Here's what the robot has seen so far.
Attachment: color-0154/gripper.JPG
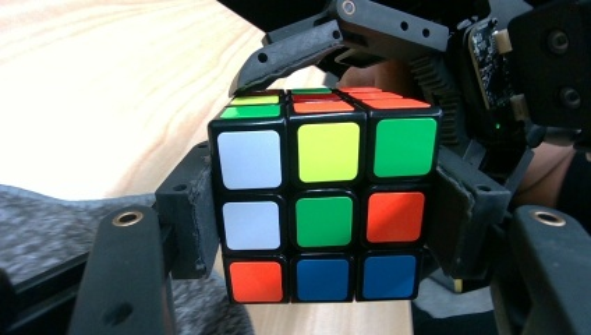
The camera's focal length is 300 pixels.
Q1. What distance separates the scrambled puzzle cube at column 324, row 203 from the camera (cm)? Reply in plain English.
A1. Seen from the camera, the scrambled puzzle cube at column 324, row 203 lies at a depth of 8.6cm.

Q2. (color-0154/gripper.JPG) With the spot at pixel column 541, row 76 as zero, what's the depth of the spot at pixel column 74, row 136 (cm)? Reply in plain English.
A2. The camera's distance to the spot at pixel column 74, row 136 is greater than its distance to the spot at pixel column 541, row 76 by 8.4cm.

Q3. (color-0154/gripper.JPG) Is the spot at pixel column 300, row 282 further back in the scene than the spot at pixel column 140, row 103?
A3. No

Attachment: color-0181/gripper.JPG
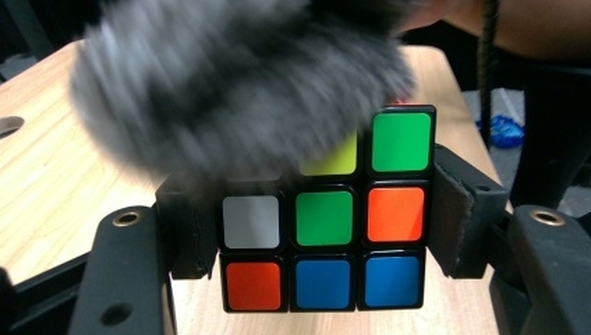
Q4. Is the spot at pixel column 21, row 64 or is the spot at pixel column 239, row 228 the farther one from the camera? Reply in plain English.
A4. Between the spot at pixel column 239, row 228 and the spot at pixel column 21, row 64, the one that lies farther from the camera is the spot at pixel column 21, row 64.

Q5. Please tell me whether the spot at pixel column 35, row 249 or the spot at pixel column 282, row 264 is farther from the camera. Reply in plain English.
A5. Of the pair the spot at pixel column 35, row 249 and the spot at pixel column 282, row 264, the one farther out is the spot at pixel column 35, row 249.

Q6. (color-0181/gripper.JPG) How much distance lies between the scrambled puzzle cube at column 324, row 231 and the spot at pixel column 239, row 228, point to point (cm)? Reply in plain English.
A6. The 3D distance between the scrambled puzzle cube at column 324, row 231 and the spot at pixel column 239, row 228 comes to 2.4cm.

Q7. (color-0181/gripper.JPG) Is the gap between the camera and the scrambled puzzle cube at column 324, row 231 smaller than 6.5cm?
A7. No

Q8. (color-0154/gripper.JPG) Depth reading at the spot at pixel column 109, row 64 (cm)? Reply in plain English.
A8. The depth of the spot at pixel column 109, row 64 is 23.8cm.

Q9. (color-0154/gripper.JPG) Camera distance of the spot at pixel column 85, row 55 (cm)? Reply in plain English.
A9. The spot at pixel column 85, row 55 appears at a camera distance of 23.2cm.

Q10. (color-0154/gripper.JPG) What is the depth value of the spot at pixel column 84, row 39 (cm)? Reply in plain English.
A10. From the lens, the spot at pixel column 84, row 39 is about 24.1cm away.

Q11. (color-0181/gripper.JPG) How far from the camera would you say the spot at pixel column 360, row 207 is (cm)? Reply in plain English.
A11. Seen from the camera, the spot at pixel column 360, row 207 lies at a depth of 8.7cm.

